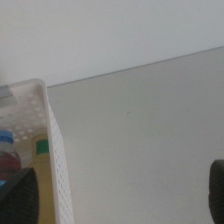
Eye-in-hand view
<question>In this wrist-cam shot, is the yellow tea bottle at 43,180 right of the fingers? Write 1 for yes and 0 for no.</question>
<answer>0</answer>
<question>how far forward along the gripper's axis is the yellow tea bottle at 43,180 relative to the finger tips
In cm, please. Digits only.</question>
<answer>26.0</answer>
